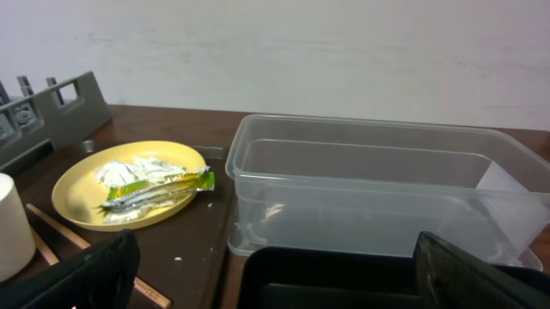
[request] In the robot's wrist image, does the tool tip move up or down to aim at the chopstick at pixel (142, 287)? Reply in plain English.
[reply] Shift down.
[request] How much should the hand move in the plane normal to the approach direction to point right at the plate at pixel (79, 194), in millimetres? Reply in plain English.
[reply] The gripper should go 248 millimeters left and 124 millimeters down.
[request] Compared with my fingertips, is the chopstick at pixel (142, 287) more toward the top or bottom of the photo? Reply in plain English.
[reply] The chopstick at pixel (142, 287) is closer to the bottom edge than the fingertips.
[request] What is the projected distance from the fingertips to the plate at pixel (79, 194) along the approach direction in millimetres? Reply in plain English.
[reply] Around 226 millimeters to go.
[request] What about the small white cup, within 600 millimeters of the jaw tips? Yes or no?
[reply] Yes.
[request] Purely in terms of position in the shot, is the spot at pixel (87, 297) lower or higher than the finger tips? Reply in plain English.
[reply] The spot at pixel (87, 297) is lower in the shot.
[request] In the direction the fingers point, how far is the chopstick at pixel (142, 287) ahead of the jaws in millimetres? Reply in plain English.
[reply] Approximately 107 millimeters.
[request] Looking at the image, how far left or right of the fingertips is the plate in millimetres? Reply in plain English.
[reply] About 248 millimeters left, I think.
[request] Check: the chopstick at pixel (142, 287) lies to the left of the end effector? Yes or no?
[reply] Yes.
